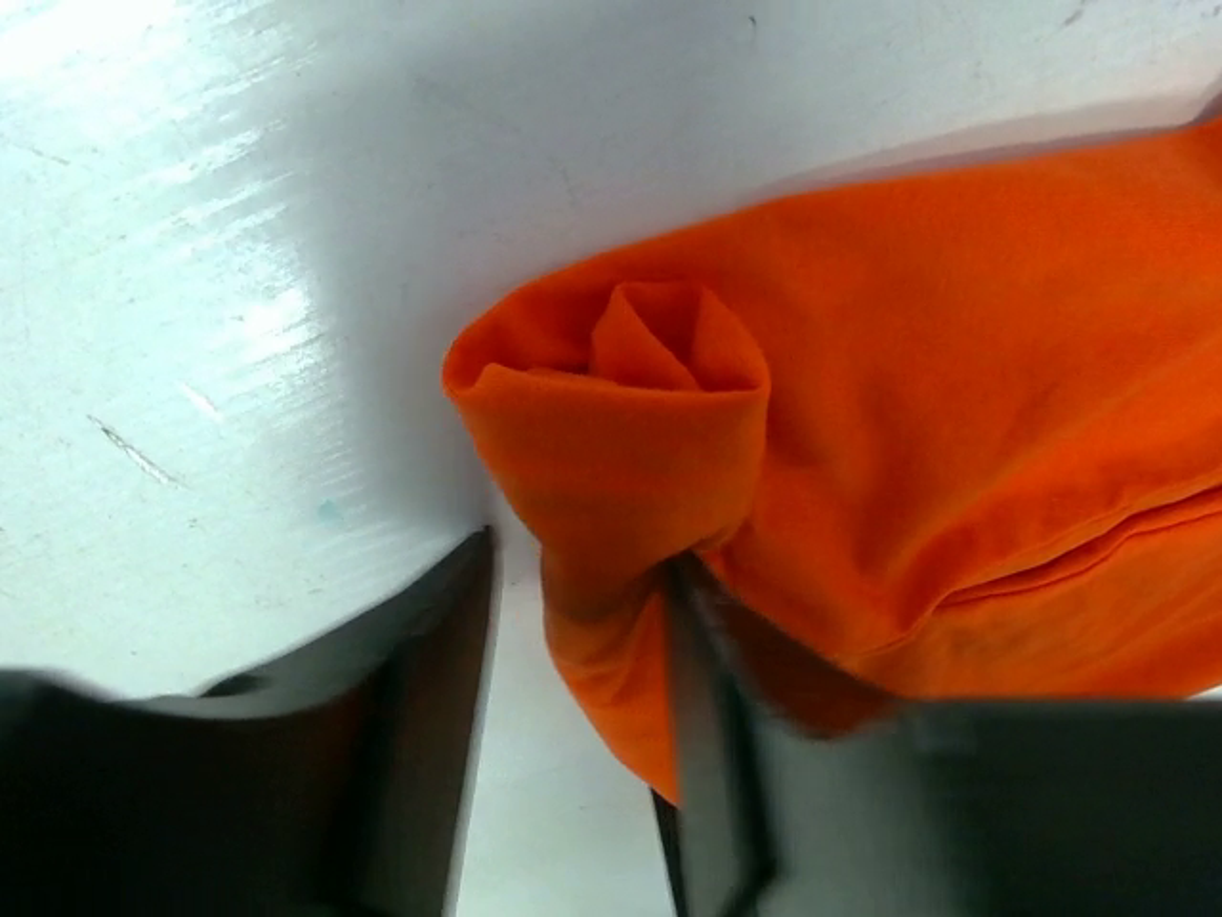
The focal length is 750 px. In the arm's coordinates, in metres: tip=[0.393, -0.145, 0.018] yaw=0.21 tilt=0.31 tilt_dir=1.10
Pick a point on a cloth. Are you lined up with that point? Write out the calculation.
Cloth: at (919, 402)
Spot straight below the gripper: (578, 552)
Error right in the image ≈ 0.068 m
Error up in the image ≈ 0.026 m
Image right, in the arm's axes = (cos(yaw), sin(yaw)) = (cos(0.21), sin(0.21)) = (0.978, 0.208)
Image up, in the arm's axes = (-sin(yaw), cos(yaw)) = (-0.208, 0.978)
Move = error right × image right + error up × image up = 0.068 × (0.978, 0.208) + 0.026 × (-0.208, 0.978) = (0.061, 0.040) m
Goal = tip + move = (0.393, -0.145) + (0.061, 0.040) = (0.454, -0.105) m
Length of the move = √(0.061² + 0.040²) = 0.073 m
Lined up (within 0.02 m)? 0.073 ≥ 0.02, so no
